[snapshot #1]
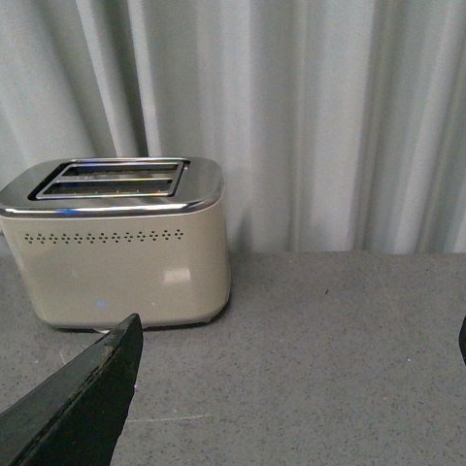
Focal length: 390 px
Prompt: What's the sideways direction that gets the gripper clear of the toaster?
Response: right

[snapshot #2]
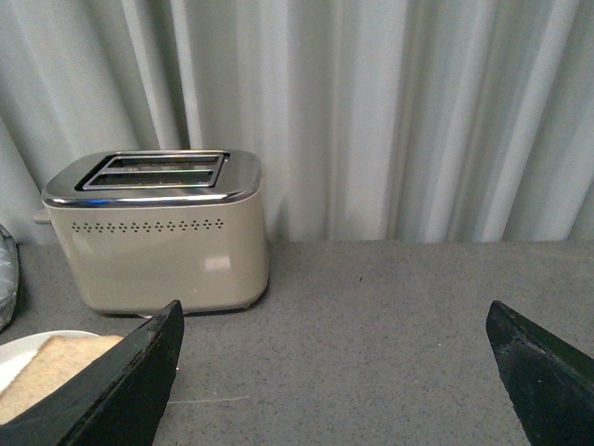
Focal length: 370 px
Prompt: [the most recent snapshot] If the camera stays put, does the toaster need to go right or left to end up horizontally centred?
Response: right

